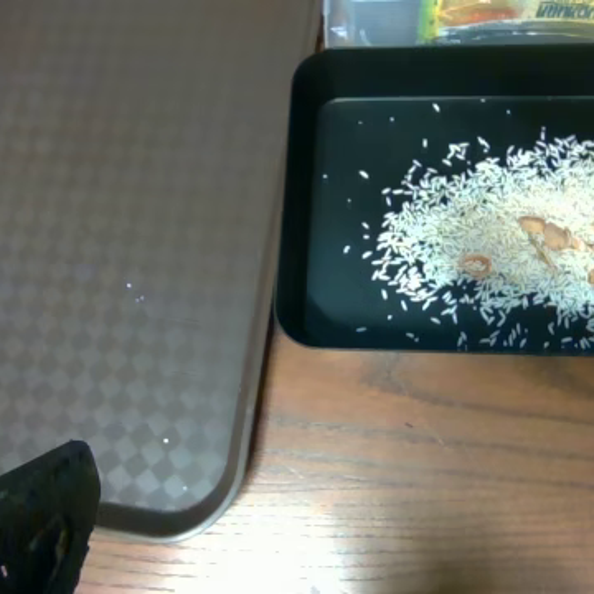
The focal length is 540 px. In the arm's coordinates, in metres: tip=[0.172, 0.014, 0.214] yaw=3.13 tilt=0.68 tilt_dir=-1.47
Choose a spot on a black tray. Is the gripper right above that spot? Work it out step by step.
Black tray: at (563, 89)
Going straight down, the gripper lands at: (389, 448)
Error right in the image ≈ 0.114 m
Error up in the image ≈ 0.225 m
Image right, in the arm's axes = (cos(yaw), sin(yaw)) = (cos(3.13), sin(3.13)) = (-1.000, 0.012)
Image up, in the arm's axes = (-sin(yaw), cos(yaw)) = (-0.012, -1.000)
Move = error right · image right + error up · image up = 0.114 · (-1.000, 0.012) + 0.225 · (-0.012, -1.000) = (-0.117, -0.224) m
Goal = tip + move = (0.172, 0.014) + (-0.117, -0.224) = (0.055, -0.210) m
Length of the move = √((-0.117)² + (-0.224)²) = 0.253 m
Lined up (within 0.02 m)? 0.253 ≥ 0.02, so no
